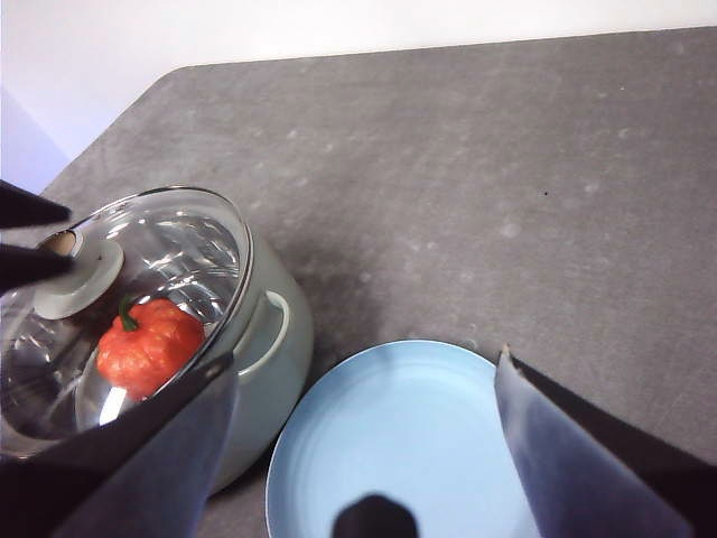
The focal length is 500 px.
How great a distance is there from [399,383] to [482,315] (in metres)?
0.092

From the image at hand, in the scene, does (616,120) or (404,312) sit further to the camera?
(616,120)

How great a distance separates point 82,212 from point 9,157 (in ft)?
2.183

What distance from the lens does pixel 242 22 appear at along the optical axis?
854 millimetres

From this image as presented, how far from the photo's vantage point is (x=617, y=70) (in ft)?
1.880

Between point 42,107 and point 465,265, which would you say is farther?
point 42,107

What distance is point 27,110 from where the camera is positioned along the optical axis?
1315mm

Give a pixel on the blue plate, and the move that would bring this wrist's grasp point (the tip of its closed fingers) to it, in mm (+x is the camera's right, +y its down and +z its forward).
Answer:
(409, 443), offset (31, 106, 245)

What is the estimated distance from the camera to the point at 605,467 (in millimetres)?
82

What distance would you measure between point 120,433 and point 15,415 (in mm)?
362

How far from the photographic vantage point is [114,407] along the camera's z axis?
419mm

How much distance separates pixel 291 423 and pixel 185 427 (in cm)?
31.3

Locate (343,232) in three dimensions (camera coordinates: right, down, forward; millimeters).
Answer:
(-26, -38, 548)

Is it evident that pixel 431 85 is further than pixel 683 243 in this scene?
Yes

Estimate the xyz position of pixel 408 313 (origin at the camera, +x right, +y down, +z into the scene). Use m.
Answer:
(0.037, 0.041, 0.454)

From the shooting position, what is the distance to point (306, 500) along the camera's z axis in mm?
374

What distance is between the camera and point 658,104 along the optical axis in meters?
0.518

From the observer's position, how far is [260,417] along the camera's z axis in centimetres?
36.7
